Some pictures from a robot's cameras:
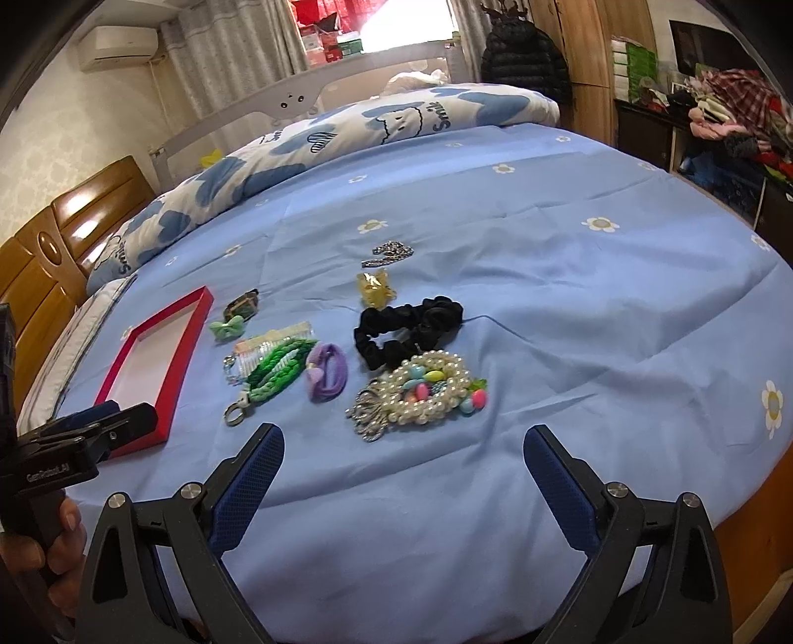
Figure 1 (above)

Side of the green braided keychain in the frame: left.
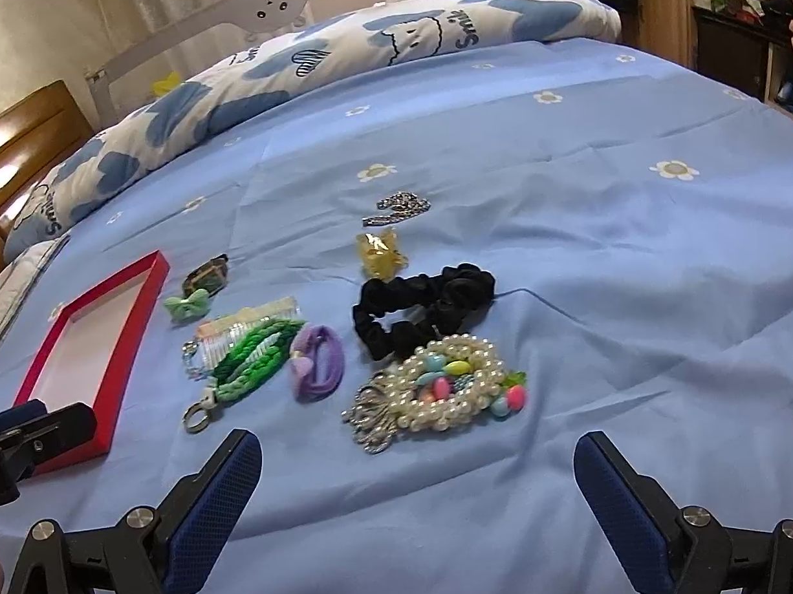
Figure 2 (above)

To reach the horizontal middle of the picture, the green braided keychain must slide right.
